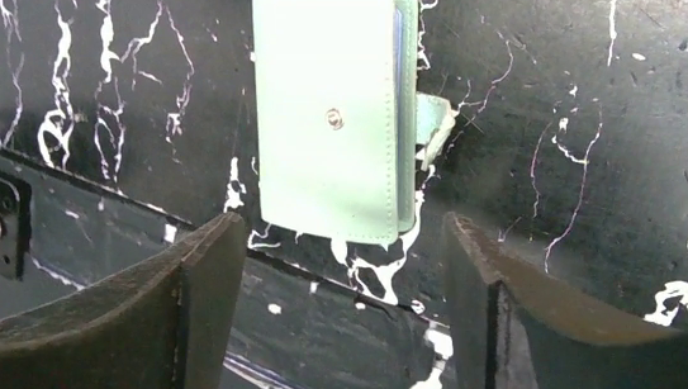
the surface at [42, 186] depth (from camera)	14.2 in.
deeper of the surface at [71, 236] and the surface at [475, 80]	The surface at [71, 236].
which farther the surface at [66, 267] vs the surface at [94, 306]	The surface at [66, 267].
